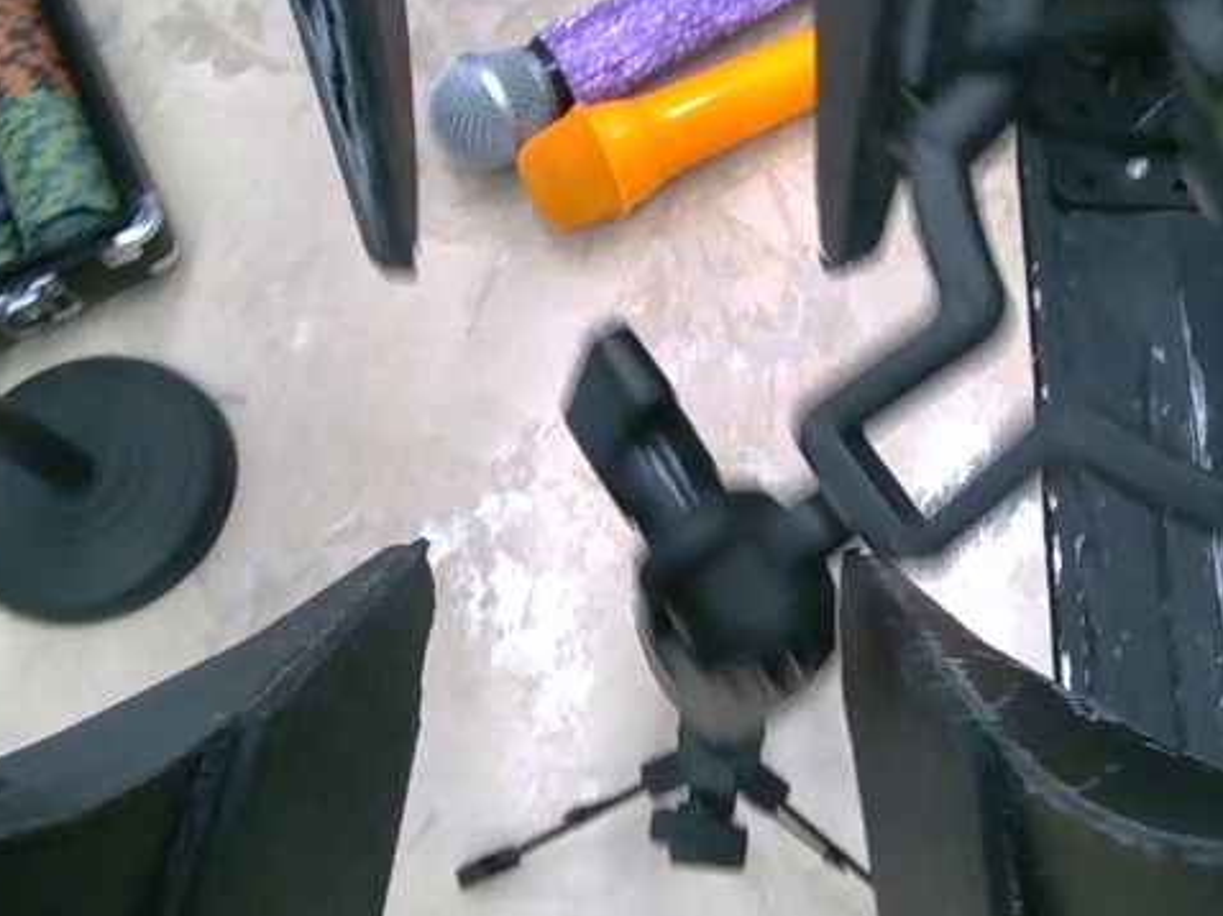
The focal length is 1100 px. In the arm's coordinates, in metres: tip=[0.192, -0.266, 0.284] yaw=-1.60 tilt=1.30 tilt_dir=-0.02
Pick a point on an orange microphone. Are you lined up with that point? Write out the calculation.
Orange microphone: at (617, 147)
Going straight down, the gripper lands at: (693, 794)
Offset right in the image ≈ -0.028 m
Offset up in the image ≈ 0.246 m
Image right, in the arm's axes = (cos(yaw), sin(yaw)) = (cos(-1.60), sin(-1.60)) = (-0.029, -1.000)
Image up, in the arm's axes = (-sin(yaw), cos(yaw)) = (1.000, -0.029)
Move = offset right · image right + offset up · image up = -0.028 · (-0.029, -1.000) + 0.246 · (1.000, -0.029) = (0.247, 0.021) m
Target = tip + move = (0.192, -0.266) + (0.247, 0.021) = (0.439, -0.245) m
Distance to move = √(0.247² + 0.021²) = 0.248 m
Lined up (within 0.02 m)? 0.248 ≥ 0.02, so no
